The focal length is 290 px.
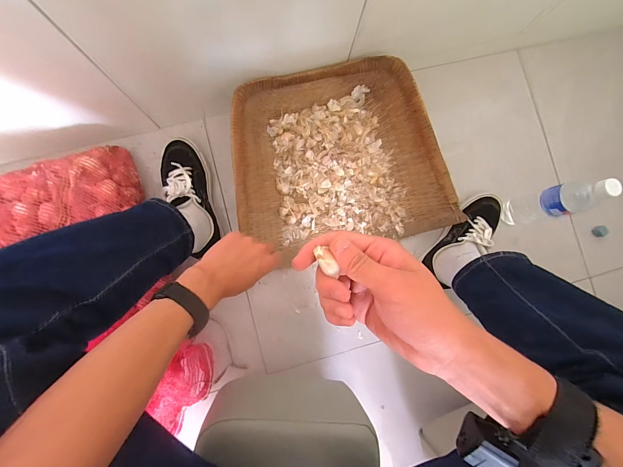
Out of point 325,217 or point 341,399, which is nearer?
point 341,399

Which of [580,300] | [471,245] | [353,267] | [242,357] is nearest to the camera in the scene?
[353,267]

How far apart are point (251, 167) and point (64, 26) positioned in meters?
0.317

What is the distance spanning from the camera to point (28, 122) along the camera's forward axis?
599 millimetres

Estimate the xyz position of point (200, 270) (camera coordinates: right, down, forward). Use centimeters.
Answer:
(-14.2, 4.7, 37.0)

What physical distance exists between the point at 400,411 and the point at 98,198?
742mm

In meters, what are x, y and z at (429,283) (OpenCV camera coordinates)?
(0.088, 0.037, 0.217)

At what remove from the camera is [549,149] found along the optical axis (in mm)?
724

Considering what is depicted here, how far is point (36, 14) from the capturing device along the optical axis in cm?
34.5

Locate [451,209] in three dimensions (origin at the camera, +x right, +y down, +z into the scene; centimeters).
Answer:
(28.9, -4.9, 60.1)

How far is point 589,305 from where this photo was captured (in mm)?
367

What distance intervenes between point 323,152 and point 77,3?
0.439 m

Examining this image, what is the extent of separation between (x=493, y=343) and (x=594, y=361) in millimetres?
205

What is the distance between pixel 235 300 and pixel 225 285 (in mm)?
270

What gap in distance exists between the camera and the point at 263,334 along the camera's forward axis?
2.114 feet

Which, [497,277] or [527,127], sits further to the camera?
[527,127]

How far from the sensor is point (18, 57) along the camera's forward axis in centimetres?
40.1

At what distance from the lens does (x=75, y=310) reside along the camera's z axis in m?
0.288

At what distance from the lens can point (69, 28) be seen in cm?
37.7

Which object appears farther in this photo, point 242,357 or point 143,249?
point 242,357

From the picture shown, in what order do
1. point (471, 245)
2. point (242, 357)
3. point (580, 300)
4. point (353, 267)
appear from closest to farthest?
point (353, 267), point (580, 300), point (471, 245), point (242, 357)

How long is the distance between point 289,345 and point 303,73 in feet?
1.882

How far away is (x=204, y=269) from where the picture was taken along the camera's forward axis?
1.231 feet
